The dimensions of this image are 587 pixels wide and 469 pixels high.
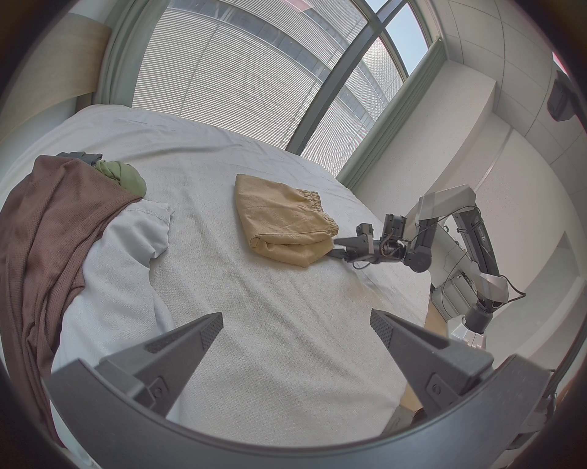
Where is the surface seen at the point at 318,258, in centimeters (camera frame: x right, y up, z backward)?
(5.6, -5.4, -35.8)

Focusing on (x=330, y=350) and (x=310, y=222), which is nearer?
(x=330, y=350)

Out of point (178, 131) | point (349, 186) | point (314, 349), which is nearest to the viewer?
point (314, 349)

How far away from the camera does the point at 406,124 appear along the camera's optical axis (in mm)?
1479

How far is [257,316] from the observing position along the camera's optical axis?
0.664ft

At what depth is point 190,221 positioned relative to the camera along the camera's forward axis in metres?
0.254

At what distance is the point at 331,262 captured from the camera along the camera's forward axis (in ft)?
1.277

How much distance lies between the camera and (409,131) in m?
1.477

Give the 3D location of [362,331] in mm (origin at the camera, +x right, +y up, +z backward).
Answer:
(136, -192, -270)

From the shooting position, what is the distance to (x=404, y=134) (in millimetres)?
1529

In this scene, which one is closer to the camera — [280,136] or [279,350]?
[279,350]

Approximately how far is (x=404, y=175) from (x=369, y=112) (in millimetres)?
848

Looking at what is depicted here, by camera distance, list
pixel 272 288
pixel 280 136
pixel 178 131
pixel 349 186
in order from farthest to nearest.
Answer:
1. pixel 349 186
2. pixel 280 136
3. pixel 178 131
4. pixel 272 288

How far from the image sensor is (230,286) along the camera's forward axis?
0.214 metres

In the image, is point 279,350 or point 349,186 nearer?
point 279,350

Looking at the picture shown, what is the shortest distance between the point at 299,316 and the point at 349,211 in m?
0.682

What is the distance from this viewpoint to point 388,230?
365 millimetres

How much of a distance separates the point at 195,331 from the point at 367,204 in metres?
2.177

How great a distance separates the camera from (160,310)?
0.131 metres

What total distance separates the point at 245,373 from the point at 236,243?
0.203 meters

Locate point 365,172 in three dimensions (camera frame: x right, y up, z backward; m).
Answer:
(0.924, 0.801, -1.861)

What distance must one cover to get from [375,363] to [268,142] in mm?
1508

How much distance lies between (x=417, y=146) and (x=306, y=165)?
1.532 meters
